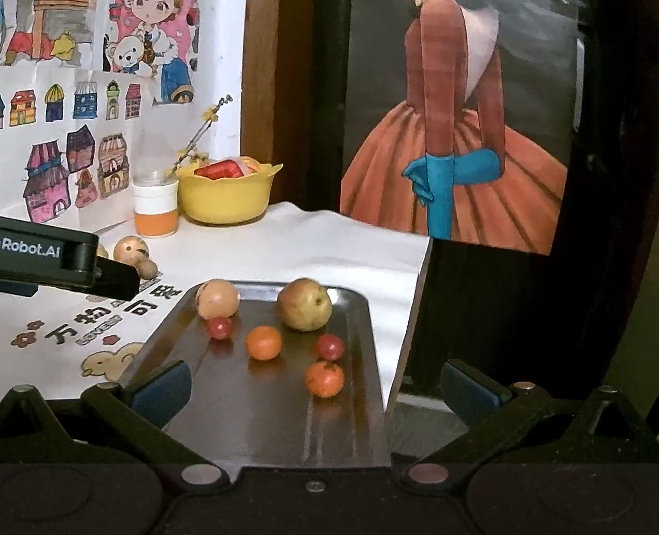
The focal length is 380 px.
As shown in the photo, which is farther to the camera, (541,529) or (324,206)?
(324,206)

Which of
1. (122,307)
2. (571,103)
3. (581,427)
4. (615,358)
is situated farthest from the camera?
(571,103)

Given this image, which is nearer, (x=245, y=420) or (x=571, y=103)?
(x=245, y=420)

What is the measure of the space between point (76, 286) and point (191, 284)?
36.3 centimetres

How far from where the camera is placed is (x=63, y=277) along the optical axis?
0.387 feet

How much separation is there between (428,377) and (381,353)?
909mm

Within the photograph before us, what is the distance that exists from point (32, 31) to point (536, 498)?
0.628 meters

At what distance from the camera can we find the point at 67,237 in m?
0.117

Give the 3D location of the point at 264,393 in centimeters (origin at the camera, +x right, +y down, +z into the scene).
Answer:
(-5.2, 10.2, 29.9)

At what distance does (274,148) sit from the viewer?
82.4 cm

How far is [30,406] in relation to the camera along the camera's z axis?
0.064 meters

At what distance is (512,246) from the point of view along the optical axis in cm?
97.2

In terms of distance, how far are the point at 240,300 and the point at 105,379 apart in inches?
7.48

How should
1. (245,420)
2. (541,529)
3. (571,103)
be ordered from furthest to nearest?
(571,103)
(245,420)
(541,529)

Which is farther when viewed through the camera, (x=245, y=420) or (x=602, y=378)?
(x=602, y=378)

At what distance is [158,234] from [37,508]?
0.653 meters

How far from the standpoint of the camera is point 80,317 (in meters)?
0.373

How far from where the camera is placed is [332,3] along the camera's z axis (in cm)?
84.9

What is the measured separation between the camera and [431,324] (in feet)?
3.675

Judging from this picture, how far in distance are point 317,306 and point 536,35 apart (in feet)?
3.004

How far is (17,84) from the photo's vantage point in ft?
1.109

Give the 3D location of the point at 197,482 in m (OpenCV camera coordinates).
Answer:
(-0.020, 0.034, 0.051)

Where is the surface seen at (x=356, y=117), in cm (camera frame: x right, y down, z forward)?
(7.3, -38.8, 95.4)
